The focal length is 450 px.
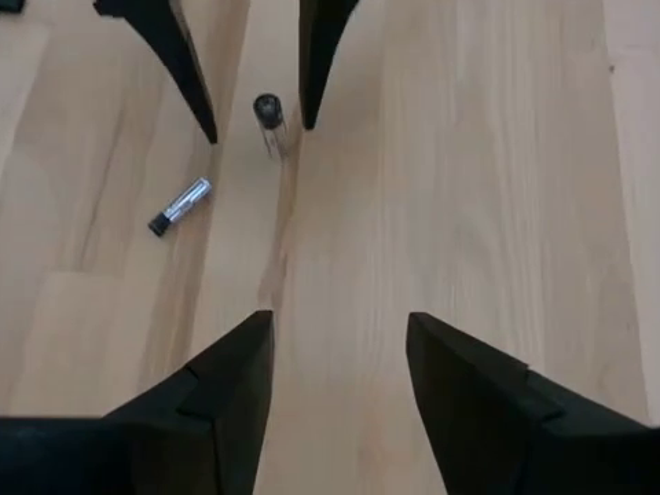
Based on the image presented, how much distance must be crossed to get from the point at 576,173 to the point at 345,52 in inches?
6.29

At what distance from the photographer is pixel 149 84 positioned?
11.31 inches

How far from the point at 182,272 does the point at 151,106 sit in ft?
0.380

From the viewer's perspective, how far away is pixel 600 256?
0.821ft

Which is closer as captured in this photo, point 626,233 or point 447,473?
point 447,473

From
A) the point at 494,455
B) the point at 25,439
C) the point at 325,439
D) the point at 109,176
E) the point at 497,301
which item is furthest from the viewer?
the point at 109,176

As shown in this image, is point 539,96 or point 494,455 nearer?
point 494,455

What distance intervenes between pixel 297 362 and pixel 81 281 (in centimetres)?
13.3

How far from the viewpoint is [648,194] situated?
0.261 metres

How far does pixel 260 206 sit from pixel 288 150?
4.0cm

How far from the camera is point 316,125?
277 mm

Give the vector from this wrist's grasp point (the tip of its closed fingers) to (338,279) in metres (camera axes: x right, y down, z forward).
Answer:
(0.001, -0.001, 0.138)

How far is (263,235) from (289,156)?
0.175 ft

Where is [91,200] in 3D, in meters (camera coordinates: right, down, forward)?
(-0.146, -0.029, 0.262)

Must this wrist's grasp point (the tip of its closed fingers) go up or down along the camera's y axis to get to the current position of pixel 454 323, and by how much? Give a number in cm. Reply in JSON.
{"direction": "down", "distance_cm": 2.1}

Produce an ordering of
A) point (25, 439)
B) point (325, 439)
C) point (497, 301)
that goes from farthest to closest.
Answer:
point (497, 301), point (325, 439), point (25, 439)

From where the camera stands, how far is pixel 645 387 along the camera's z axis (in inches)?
9.05

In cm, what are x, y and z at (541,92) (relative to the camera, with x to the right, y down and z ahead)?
(13.0, -9.6, 28.2)

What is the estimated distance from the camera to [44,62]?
294 mm

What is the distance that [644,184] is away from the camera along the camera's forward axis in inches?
10.36

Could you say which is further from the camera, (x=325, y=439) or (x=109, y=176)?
(x=109, y=176)

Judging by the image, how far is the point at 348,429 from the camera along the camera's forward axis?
223 millimetres

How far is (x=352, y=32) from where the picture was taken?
0.298 metres

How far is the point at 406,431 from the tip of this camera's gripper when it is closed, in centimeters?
13.9

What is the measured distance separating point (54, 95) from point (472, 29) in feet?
0.923

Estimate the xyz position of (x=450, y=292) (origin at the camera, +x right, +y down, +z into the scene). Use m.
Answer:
(0.065, 0.024, 0.245)

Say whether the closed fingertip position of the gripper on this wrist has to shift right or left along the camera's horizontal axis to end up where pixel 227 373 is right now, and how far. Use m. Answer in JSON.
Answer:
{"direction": "left", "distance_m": 0.020}
